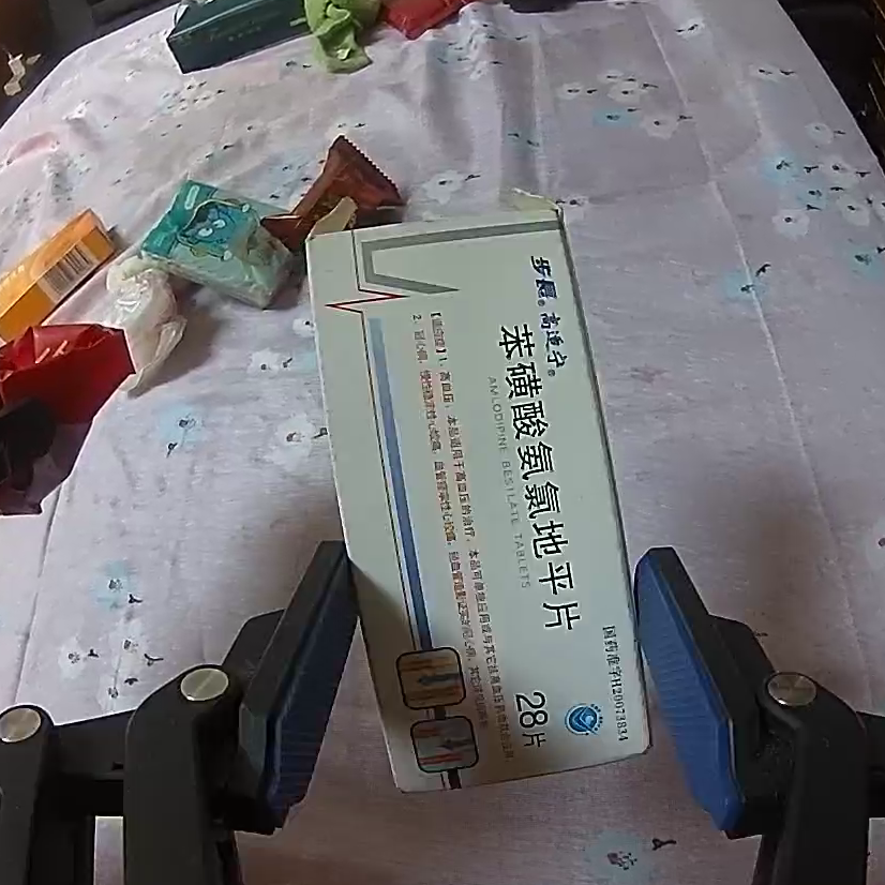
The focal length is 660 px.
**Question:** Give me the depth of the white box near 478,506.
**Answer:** 11.3 cm or so.

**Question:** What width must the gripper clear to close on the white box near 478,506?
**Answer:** Approximately 4.9 cm.

